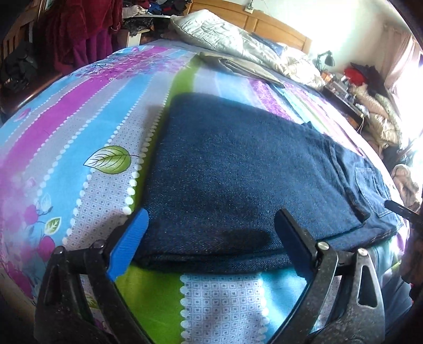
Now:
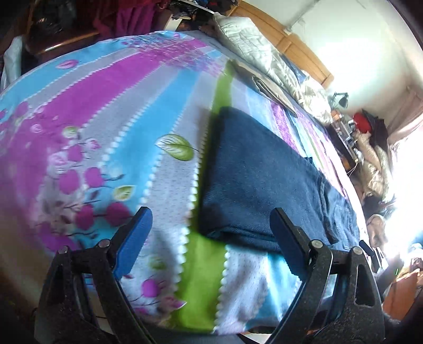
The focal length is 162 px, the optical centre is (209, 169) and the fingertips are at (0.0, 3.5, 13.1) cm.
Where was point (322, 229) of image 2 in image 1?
[346, 205]
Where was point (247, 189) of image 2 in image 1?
[206, 188]
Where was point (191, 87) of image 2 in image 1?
[141, 90]
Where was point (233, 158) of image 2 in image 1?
[183, 151]
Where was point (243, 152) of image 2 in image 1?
[201, 139]
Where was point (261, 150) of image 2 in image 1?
[231, 129]
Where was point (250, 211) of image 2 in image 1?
[215, 219]
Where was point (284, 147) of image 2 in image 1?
[268, 118]
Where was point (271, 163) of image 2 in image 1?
[249, 142]
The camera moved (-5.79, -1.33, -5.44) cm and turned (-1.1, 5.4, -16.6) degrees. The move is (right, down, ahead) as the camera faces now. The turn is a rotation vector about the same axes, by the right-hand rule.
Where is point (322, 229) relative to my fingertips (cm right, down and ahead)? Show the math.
Match in image 1: (346, 205)
Lens distortion: too large to triangulate
Depth ~ 23.7 cm
Right of the camera ~ 21.5 cm
Down from the camera ~ 11.3 cm
From the fingertips = (right, down, depth) - fingertips = (21.5, 11.3, 23.7) - (0.0, 3.5, 13.1) = (21.5, 7.8, 10.6) cm
Would closing now pinch that exact spot? no
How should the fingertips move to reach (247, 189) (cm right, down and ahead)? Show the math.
Match in image 1: (206, 188)
Lens distortion: small
Without the rotation = (206, 188) rotated by (1.1, -5.4, 16.6) degrees = (186, 181)
Shift in x = 186 - 247 = -61 px
Pixels from centre = 186 - 209 = -23 px
Depth = (focal length * move right - pixels from centre * move ahead) / shift = (162 * (-5.79) - (-23) * (-5.44)) / (-61) = (-937.98 - 125.12) / (-61) = -1063.1 / (-61) = 17.4 cm
Right of the camera = (x - centre x) * depth / focal length = (247 - 209) * 17.4 / 162 = 4.1 cm
Down from the camera = (y - centre y) * depth / focal length = (189 - 169) * 17.4 / 162 = 2.1 cm
From the fingertips = (right, down, depth) - fingertips = (4.1, 2.1, 17.4) - (0.0, 3.5, 13.1) = (4.1, -1.4, 4.3) cm
Would closing now pinch that exact spot? no
